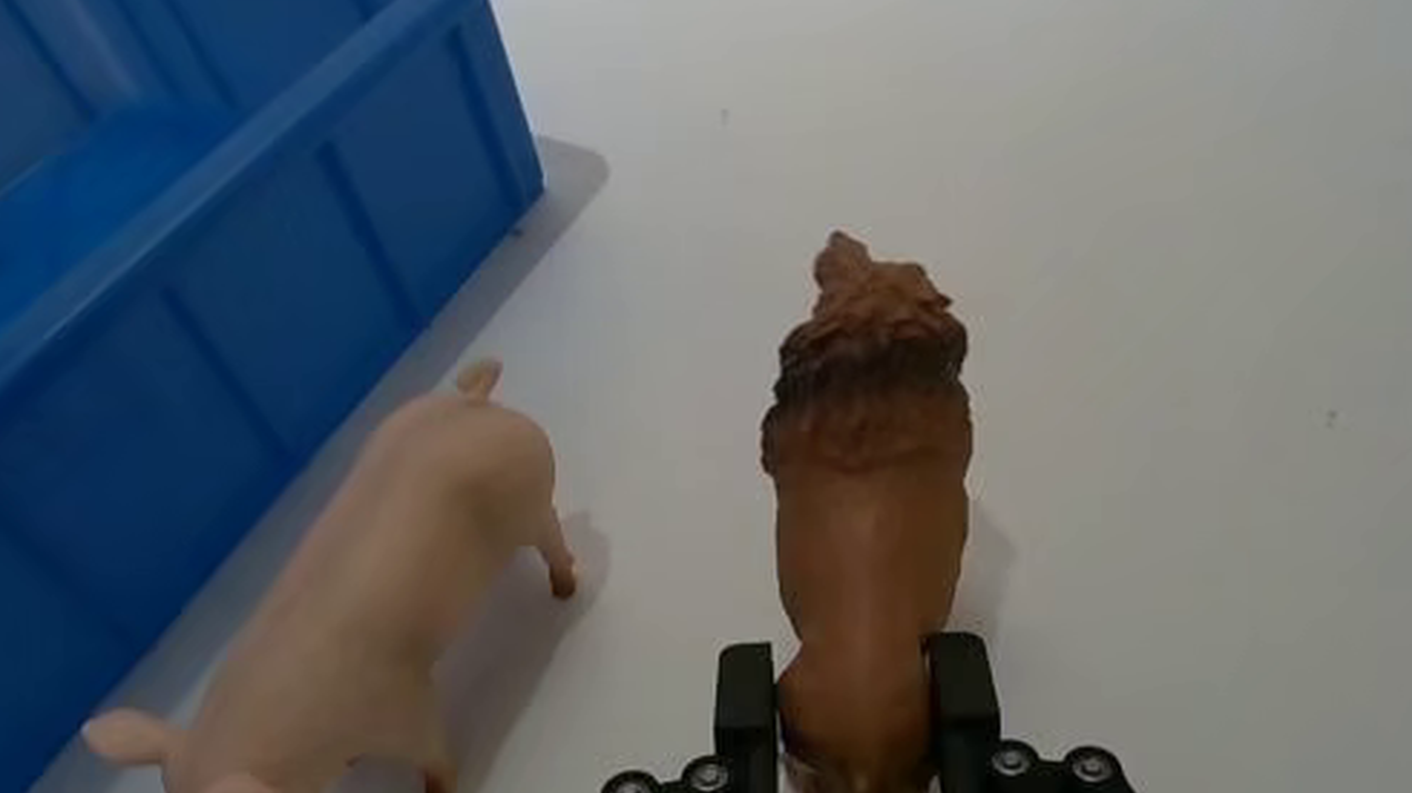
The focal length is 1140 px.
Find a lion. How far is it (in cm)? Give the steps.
Position in the image: (867, 429)
Edges: (777, 571), (959, 571)
Size in the image = 959 - 777 = 182 px
True size: about 2.7 cm
Depth = focal length * true size / size in the image = 1140 * 2.7 / 182 = 16.9 cm
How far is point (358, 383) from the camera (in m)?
0.265
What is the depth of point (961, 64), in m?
0.338
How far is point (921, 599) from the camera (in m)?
0.165
